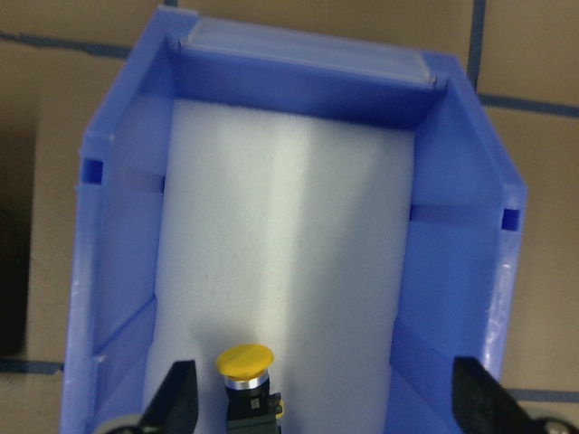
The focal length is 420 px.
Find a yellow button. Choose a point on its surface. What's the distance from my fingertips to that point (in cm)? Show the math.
Where the fingertips would meet: pixel (322, 368), depth ≈ 16.0 cm
Yellow button: pixel (244, 362), depth ≈ 27.5 cm
Ahead = object depth - fingertip depth = 27.5 - 16.0 = 11.5 cm
Right of the fingertips ≈ -4.2 cm
Down from the fingertips ≈ 3.7 cm
Total distance = √(ahead² + right² + down²) = √(11.5² + (-4.2)² + 3.7²) = 12.8 cm
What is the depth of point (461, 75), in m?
0.265
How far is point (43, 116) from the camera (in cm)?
31.1
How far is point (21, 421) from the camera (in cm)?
31.9
